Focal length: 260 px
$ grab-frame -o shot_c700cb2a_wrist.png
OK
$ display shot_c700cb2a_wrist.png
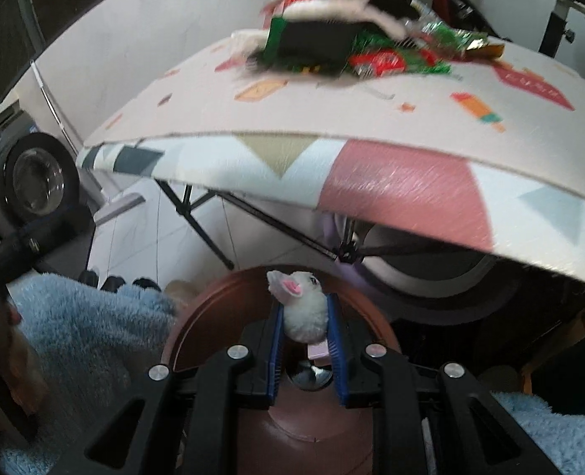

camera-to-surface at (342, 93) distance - 17.0 centimeters.
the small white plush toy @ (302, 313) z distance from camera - 10.7 centimeters.
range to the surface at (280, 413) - 36.7 centimeters.
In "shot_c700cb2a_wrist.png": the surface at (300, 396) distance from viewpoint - 37.5 centimeters.
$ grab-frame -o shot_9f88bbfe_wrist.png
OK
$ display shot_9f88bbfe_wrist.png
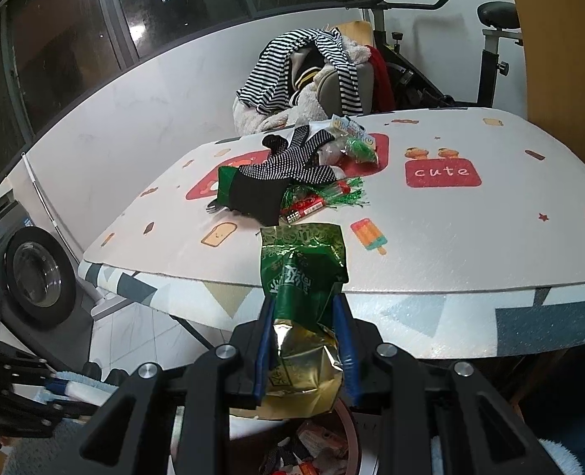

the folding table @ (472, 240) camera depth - 18.0 centimeters.
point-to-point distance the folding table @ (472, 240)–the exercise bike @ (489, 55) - 90.3 centimeters.
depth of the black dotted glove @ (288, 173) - 28.9 centimeters.
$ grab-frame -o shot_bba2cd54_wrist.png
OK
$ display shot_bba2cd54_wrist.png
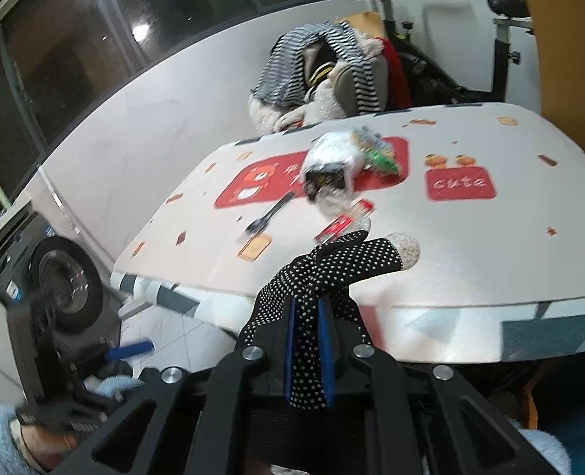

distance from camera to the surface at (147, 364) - 92.6 centimeters.
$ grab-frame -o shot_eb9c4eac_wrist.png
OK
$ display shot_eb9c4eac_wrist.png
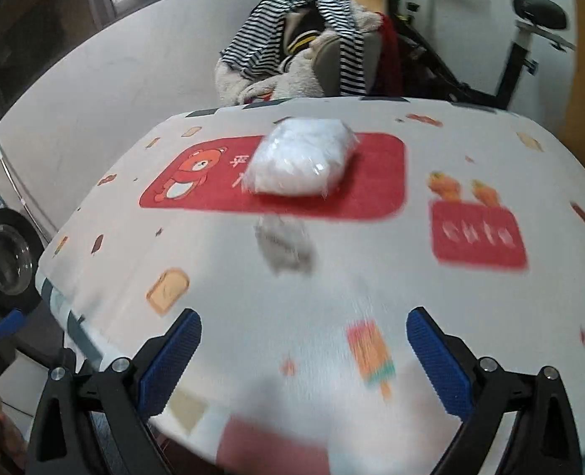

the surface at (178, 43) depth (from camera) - 77.6 centimeters.
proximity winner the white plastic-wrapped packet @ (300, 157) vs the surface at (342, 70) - The white plastic-wrapped packet @ (300, 157).
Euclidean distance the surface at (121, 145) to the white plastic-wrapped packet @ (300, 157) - 112.6 centimeters.
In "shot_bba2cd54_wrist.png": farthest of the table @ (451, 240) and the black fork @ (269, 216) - The black fork.
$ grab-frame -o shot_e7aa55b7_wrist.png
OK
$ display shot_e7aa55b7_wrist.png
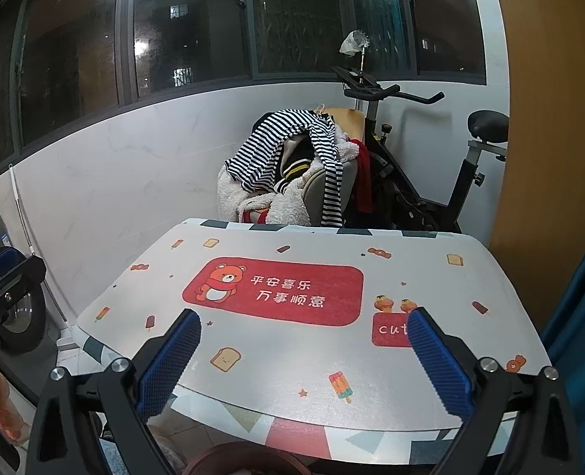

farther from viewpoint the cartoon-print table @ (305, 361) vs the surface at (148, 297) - The surface at (148, 297).
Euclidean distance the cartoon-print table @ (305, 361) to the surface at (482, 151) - 119.2 centimeters.
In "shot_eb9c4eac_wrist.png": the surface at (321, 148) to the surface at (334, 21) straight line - 60.3 centimeters.
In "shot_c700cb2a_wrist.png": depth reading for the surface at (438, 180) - 10.6 centimeters.
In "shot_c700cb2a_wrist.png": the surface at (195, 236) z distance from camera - 85.0 centimeters.
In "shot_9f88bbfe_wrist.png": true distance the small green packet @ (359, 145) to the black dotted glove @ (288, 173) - 10.5 centimeters.
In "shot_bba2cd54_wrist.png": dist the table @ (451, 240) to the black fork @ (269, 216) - 25.9 centimeters.
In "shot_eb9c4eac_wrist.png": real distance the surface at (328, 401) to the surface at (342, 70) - 72.4 centimeters.
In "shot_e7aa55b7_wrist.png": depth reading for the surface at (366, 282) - 50.5 centimeters.
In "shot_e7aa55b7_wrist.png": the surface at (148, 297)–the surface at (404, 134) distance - 147.3 centimeters.
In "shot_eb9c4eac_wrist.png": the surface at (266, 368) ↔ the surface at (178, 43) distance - 119.5 centimeters.
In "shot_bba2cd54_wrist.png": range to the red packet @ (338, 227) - 30.2 centimeters.
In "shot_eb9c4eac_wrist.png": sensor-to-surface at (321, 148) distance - 23.0 centimeters.
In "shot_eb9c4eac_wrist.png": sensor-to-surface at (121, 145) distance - 93.9 centimeters.
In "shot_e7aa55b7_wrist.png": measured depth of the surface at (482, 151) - 91.6 centimeters.
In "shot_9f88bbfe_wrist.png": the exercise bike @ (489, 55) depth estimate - 52.5 centimeters.
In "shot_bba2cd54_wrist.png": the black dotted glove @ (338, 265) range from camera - 13.1 centimeters.
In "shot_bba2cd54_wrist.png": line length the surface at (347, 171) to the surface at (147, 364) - 115.1 centimeters.
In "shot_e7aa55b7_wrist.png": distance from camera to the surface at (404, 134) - 132.1 centimeters.
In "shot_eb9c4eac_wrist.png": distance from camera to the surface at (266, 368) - 15.6 centimeters.
